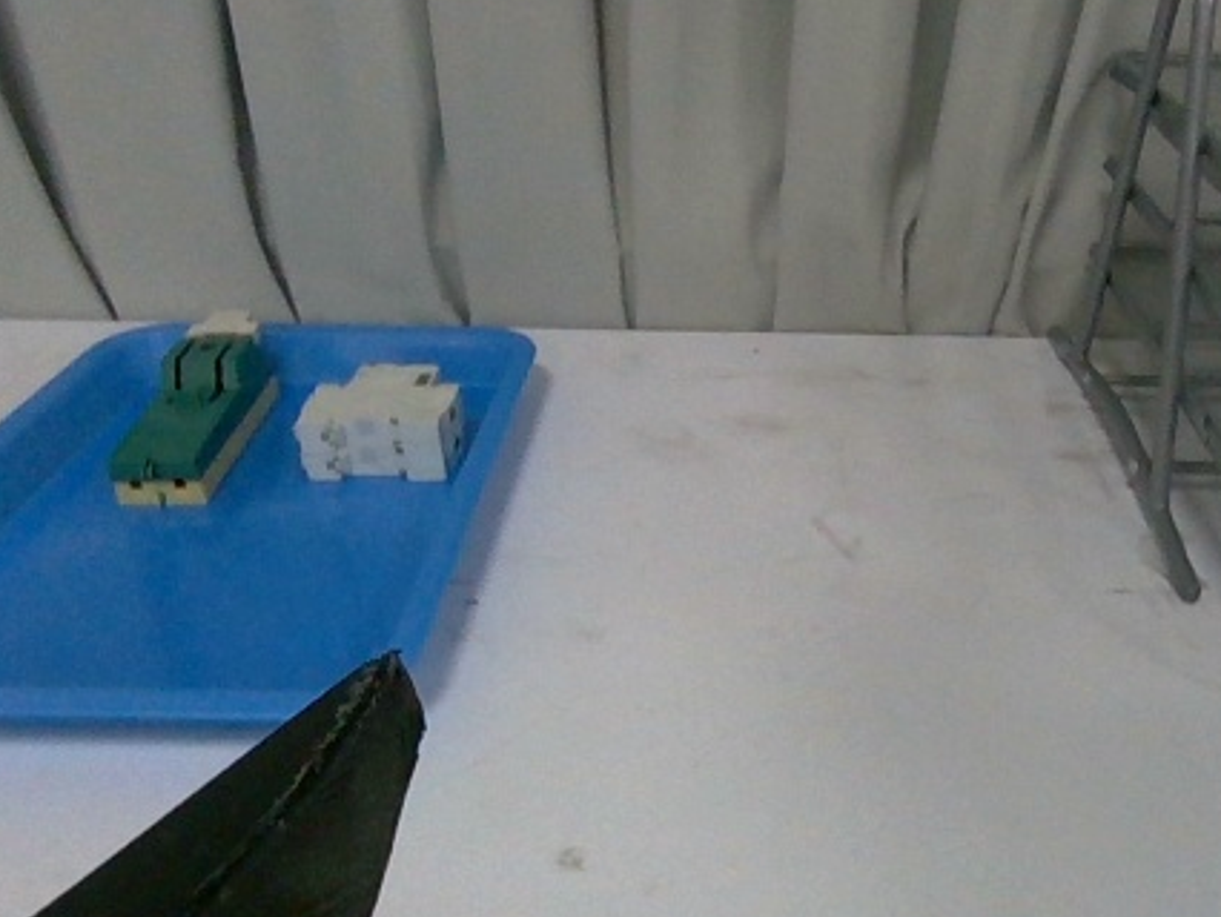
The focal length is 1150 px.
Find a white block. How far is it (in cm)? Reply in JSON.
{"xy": [382, 428], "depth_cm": 57.9}
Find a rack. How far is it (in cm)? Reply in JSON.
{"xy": [1179, 270], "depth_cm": 52.2}
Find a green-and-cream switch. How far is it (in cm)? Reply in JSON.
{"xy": [196, 416], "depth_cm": 60.0}
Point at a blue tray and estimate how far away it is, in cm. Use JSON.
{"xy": [15, 586], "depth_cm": 51.9}
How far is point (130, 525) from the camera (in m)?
0.56
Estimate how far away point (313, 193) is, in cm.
68.5
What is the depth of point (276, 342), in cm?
69.3
